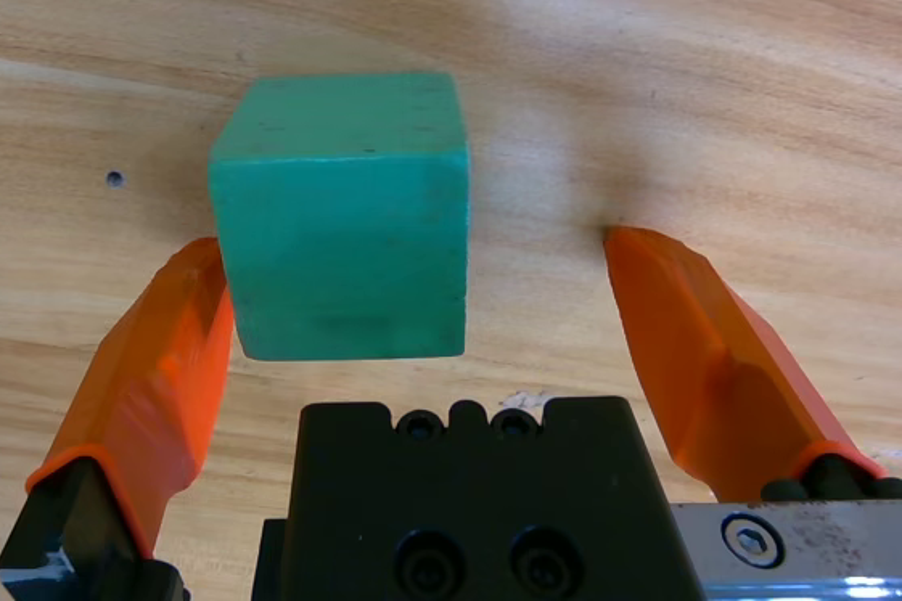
How wide does the hand have to open to take the green cube at 343,214?
[A] 6 centimetres
[B] 4 centimetres
Answer: [B] 4 centimetres
I want to know how far the green cube at 343,214 is from the camera.
[A] 17 centimetres
[B] 10 centimetres
[C] 6 centimetres
[D] 29 centimetres
Answer: [B] 10 centimetres
